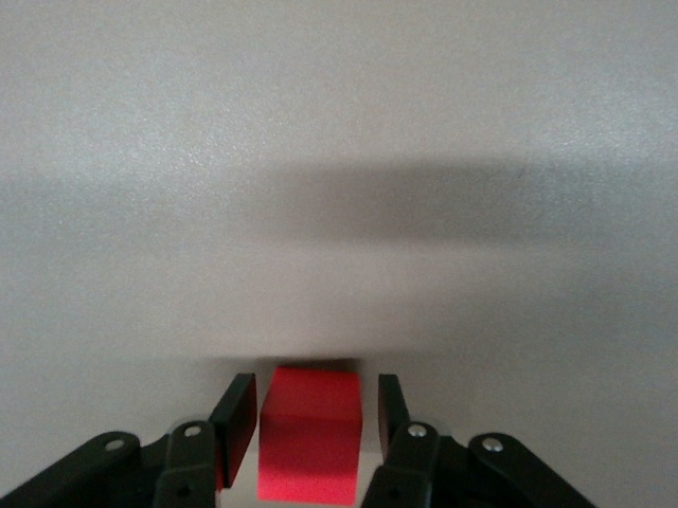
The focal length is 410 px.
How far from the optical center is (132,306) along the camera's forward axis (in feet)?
0.54

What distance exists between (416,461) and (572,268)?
101 millimetres

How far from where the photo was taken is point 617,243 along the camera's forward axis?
15.4 cm

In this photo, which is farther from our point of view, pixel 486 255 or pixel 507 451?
pixel 486 255

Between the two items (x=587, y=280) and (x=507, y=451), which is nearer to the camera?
(x=507, y=451)

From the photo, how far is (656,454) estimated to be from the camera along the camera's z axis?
0.17m

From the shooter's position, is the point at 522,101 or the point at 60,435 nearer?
the point at 522,101

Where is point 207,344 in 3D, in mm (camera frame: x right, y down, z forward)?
(-55, 35, 168)

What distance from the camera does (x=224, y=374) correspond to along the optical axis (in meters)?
0.17

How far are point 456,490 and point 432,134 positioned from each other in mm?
113

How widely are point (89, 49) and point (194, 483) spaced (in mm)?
148

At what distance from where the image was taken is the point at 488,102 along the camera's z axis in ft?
0.48

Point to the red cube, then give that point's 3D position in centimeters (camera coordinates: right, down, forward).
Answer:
(311, 434), at (-1.0, 5.9, 13.7)

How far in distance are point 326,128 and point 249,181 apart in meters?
0.04

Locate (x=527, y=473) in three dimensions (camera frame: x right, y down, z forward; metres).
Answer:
(0.044, 0.051, 0.096)

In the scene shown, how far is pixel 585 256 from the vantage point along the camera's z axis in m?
0.15

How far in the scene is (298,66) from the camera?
0.473ft

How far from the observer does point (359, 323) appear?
0.539 feet
